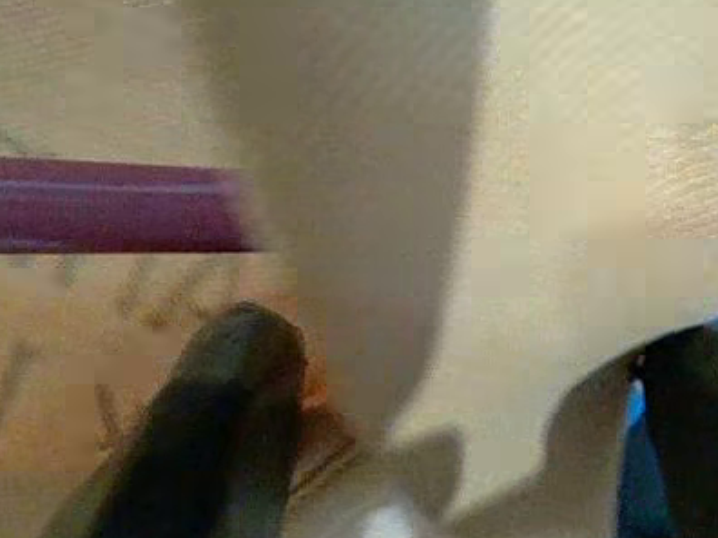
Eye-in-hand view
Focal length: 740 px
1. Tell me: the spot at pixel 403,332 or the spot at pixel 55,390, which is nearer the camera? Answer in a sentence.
When the spot at pixel 403,332 and the spot at pixel 55,390 are compared by distance to the camera, the closer is the spot at pixel 403,332.
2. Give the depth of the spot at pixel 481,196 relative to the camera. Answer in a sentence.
The distance from the camera to the spot at pixel 481,196 comes out to 71 millimeters.
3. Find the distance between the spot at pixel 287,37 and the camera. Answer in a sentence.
Seen from the camera, the spot at pixel 287,37 lies at a depth of 64 millimeters.
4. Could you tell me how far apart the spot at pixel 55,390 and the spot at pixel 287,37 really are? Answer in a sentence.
The direct distance between the spot at pixel 55,390 and the spot at pixel 287,37 works out to 86 millimeters.
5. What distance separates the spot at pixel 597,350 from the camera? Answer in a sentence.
The distance from the camera to the spot at pixel 597,350 is 83 millimeters.
